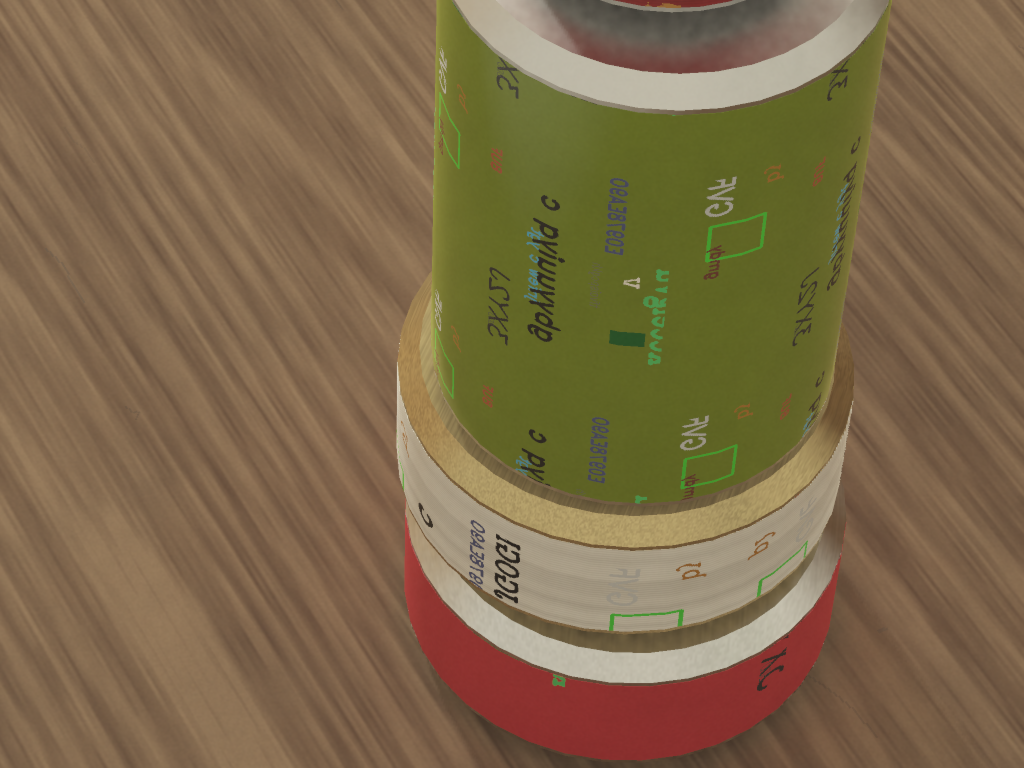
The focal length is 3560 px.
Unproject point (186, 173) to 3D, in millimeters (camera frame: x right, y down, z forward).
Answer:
(-71, -46, 777)

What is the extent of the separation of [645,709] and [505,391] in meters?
0.080

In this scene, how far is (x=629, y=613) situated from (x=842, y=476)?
0.310 feet

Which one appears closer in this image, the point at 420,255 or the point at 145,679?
the point at 145,679

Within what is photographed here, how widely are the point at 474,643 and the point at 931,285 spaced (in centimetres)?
15.2

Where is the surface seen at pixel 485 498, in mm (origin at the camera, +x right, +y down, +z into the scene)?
(-5, 21, 640)

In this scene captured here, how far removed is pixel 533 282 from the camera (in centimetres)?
59.2

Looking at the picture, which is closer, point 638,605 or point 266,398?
point 638,605

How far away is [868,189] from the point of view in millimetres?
780

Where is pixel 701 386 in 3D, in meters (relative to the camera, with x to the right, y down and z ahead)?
(0.032, 0.000, 0.606)

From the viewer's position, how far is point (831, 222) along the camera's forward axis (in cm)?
59.3

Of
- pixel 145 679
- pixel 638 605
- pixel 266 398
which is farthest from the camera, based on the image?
pixel 266 398

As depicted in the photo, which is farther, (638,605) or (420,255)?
(420,255)

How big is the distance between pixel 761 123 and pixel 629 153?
21mm

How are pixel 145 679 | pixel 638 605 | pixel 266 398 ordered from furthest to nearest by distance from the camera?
pixel 266 398 > pixel 145 679 > pixel 638 605

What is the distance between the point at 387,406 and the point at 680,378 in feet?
0.477

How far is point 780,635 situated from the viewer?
26.23 inches

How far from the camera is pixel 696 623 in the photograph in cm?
65.7

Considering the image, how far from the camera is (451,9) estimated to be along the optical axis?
1.863ft

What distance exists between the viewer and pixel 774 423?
0.626 m

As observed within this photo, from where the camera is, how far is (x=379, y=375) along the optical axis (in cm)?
74.3

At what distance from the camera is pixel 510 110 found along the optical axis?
565 mm

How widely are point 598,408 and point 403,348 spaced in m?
0.063
